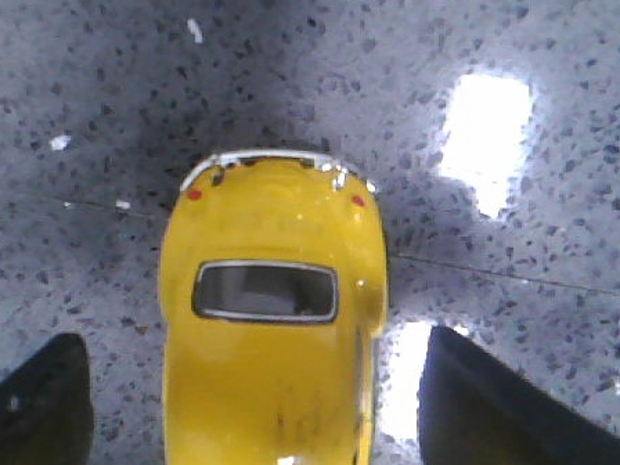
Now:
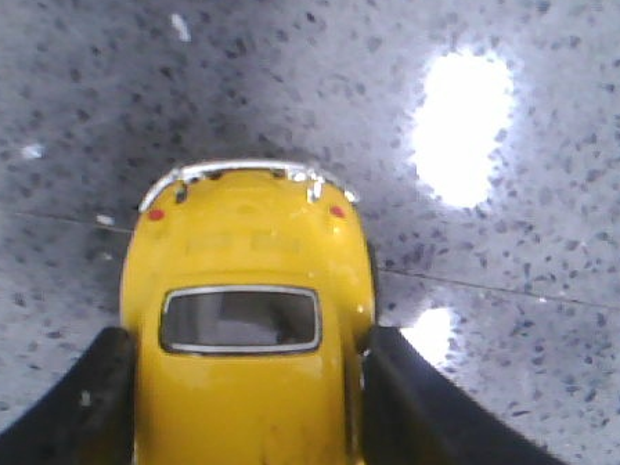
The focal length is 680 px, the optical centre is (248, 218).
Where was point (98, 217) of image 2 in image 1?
[117, 202]
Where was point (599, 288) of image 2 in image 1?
[578, 271]
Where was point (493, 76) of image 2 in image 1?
[476, 75]
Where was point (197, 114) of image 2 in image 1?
[208, 108]
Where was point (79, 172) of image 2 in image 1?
[101, 161]
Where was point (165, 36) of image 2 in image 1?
[181, 39]
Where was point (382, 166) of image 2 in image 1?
[376, 157]
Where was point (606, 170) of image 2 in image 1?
[582, 161]
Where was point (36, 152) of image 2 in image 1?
[63, 143]
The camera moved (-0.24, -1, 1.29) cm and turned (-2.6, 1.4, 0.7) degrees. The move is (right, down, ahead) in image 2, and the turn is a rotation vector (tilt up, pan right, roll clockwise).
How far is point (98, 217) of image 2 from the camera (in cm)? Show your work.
In image 1: (117, 202)
Lens distortion: small
With the camera's turn undone = (117, 202) rotated by (2.6, -1.4, -0.7) degrees = (99, 173)
Parallax in y = 173 - 217 = -44 px
Pixels from centre = 173 - 218 = -45 px
Depth = (focal length * move down - pixels from centre * move ahead) / parallax = (680 * (-1) - (-45) * 1.29) / (-44) = (-680 - (-58.05)) / (-44) = -621.95 / (-44) = 14.1 cm
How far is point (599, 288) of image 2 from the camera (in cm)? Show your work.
In image 1: (578, 271)
Lens distortion: small
With the camera's turn undone = (578, 271) rotated by (2.6, -1.4, -0.7) degrees = (557, 236)
Parallax in y = 236 - 288 = -52 px
Pixels from centre = 236 - 218 = 18 px
Depth = (focal length * move down - pixels from centre * move ahead) / parallax = (680 * (-1) - 18 * 1.29) / (-52) = (-680 - 23.22) / (-52) = -703.22 / (-52) = 13.5 cm
